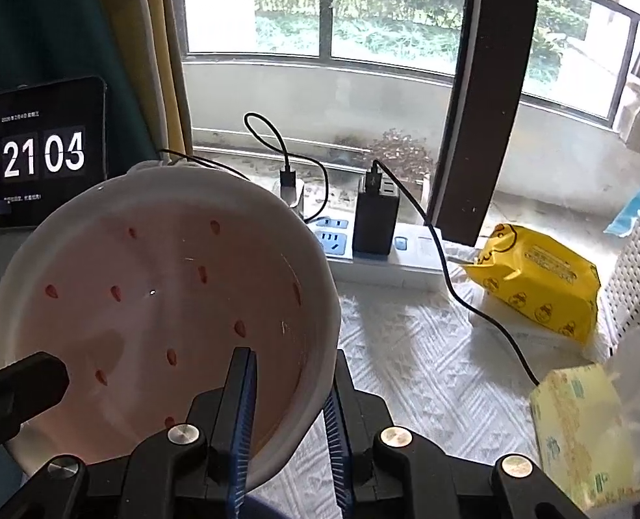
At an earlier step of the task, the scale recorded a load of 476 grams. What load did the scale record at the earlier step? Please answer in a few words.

476 grams

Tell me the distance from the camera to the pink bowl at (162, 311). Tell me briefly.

The depth is 0.16 m.

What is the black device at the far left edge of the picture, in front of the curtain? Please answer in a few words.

A digital clock display

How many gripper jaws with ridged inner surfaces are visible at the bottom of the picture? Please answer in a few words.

Two jaws

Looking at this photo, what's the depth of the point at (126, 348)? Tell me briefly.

That's 0.15 m.

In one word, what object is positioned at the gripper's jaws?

Bowl

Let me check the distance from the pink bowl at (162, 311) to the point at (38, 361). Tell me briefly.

That's roughly 0.07 m.

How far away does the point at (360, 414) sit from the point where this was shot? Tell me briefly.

I'd estimate 0.09 m.

